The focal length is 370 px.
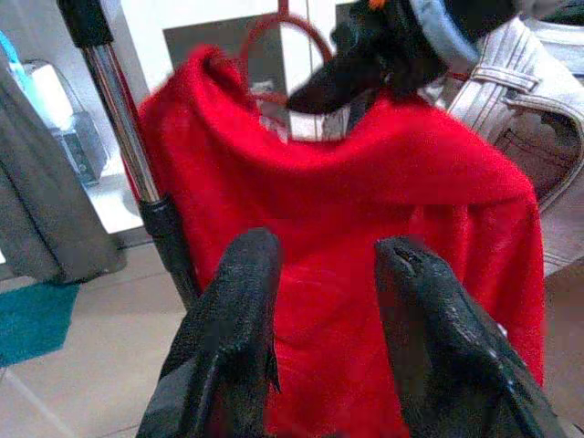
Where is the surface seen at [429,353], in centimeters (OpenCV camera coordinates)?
(2.3, 2.3, 6.4)

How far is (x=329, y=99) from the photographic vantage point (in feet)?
0.816

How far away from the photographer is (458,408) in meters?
0.061

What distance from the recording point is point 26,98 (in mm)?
932

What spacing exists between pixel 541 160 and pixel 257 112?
0.255 meters

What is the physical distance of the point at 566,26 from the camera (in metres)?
0.398

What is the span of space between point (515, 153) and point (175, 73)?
0.992 ft

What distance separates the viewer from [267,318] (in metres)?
0.071

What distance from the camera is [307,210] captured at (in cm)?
29.5

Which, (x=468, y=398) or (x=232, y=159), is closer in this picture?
(x=468, y=398)

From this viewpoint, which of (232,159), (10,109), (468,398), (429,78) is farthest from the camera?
(10,109)

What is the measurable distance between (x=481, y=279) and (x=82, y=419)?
1.020 meters

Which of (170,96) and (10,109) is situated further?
(10,109)

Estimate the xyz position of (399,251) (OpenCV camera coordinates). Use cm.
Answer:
(2.4, 0.7, 8.6)

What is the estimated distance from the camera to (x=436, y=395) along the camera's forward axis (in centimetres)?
6.4

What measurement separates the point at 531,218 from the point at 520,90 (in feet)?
0.473

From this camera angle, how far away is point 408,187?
0.246 meters

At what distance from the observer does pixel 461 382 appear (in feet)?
0.195

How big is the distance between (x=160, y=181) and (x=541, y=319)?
0.302m

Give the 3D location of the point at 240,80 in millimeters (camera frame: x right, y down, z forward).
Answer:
(-45, -114, 303)

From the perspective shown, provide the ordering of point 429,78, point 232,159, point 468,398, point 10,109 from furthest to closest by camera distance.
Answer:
point 10,109 → point 232,159 → point 429,78 → point 468,398

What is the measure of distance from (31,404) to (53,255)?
41.5cm

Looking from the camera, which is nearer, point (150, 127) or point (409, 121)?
point (409, 121)
